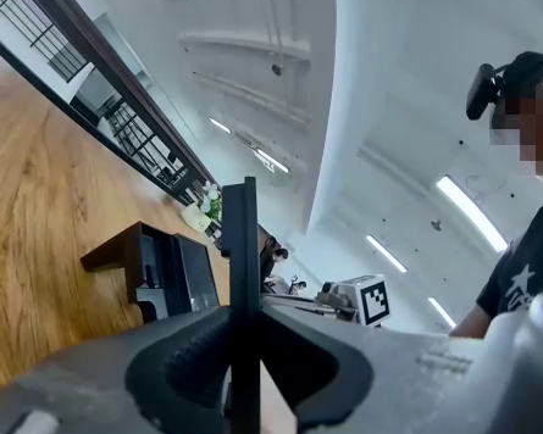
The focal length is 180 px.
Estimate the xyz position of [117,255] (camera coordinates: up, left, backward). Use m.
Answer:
(-0.036, 0.134, -0.127)

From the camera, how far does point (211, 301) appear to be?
18.9 centimetres

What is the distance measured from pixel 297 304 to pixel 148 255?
20.5cm

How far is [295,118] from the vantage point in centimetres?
340.3

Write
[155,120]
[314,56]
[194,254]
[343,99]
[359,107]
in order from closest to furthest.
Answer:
[194,254] → [155,120] → [314,56] → [343,99] → [359,107]

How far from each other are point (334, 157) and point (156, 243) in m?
2.50

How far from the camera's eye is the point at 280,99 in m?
3.32

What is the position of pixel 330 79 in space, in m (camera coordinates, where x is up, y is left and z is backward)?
(1.003, -0.468, -1.173)

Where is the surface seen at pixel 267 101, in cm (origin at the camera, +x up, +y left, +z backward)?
(245.0, 1.1, -354.4)

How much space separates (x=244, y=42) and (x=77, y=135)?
3839 mm

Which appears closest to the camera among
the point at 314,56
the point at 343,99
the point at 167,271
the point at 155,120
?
the point at 167,271

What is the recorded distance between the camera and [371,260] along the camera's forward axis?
4228 millimetres

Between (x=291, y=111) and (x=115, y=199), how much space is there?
375.6cm

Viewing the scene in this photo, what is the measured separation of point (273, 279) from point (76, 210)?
257.0 centimetres

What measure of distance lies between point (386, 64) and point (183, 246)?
8.670ft

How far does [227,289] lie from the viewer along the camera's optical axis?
499 millimetres

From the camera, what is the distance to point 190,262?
0.578 ft

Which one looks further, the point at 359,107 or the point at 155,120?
the point at 359,107

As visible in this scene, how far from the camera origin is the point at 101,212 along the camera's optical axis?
220 millimetres

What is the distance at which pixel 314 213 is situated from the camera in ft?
12.06

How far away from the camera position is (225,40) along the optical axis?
2760 mm

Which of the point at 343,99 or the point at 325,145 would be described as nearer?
the point at 343,99
